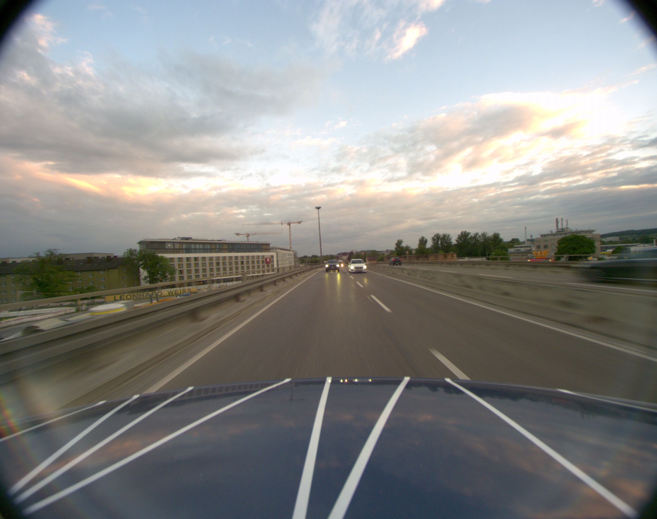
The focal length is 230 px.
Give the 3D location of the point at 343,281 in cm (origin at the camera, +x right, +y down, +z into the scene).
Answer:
(101, 140, 1688)

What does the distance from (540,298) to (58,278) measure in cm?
10423

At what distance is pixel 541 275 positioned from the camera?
580 inches

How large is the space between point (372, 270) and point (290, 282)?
16050mm

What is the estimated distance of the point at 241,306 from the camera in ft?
25.5

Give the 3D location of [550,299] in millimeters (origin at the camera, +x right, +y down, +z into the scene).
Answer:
(5693, 959, 5955)

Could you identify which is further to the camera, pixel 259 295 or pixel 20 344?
pixel 20 344

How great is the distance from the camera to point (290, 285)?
14465 millimetres

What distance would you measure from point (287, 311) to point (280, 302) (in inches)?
65.3

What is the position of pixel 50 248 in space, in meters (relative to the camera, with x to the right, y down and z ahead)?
(-81.75, -3.88, 67.52)

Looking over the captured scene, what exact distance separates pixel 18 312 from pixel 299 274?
72.9 metres

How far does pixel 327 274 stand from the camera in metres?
25.5

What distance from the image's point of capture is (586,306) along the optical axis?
5070mm

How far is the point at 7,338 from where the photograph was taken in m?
31.2

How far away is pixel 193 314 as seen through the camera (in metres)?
5.22

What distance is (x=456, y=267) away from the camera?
1044 inches

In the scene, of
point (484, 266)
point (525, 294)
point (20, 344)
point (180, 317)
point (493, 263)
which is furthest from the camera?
point (20, 344)

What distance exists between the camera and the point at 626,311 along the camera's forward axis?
438 cm

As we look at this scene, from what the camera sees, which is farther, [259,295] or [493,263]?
[493,263]

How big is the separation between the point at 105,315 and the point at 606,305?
31095mm

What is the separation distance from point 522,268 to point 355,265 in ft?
49.2

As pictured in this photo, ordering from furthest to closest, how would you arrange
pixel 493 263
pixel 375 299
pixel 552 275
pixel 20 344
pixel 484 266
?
pixel 20 344 > pixel 484 266 > pixel 493 263 > pixel 552 275 > pixel 375 299

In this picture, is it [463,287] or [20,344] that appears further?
[20,344]
